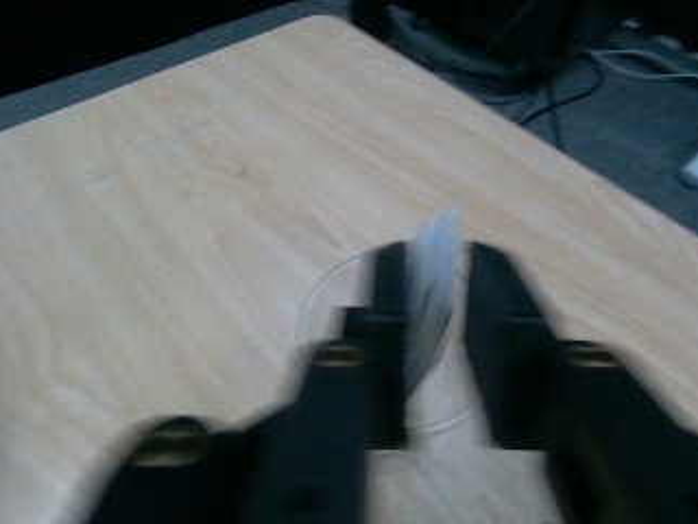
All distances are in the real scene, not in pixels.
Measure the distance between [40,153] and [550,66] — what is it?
1420 millimetres

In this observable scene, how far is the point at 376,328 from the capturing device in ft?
0.249

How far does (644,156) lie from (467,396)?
1408 millimetres

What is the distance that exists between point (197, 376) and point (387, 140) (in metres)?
0.218

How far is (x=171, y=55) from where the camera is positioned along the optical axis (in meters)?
1.425

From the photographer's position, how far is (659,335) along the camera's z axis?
0.881 ft

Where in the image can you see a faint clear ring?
(321, 295)

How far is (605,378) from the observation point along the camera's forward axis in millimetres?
63

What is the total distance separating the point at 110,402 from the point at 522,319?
0.225 metres

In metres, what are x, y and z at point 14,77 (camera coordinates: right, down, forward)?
(-0.818, -0.454, 1.233)

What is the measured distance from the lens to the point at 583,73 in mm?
1579

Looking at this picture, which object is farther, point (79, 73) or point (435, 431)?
point (79, 73)

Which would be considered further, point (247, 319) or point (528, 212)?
point (528, 212)

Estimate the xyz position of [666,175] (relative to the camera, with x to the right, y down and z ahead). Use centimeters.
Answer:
(91.0, -24.8, 127.7)

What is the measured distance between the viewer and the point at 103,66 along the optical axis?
1.355 metres

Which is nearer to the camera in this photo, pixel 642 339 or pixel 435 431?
pixel 435 431

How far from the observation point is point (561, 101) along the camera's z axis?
1472 mm

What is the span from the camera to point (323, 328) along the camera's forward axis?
265mm
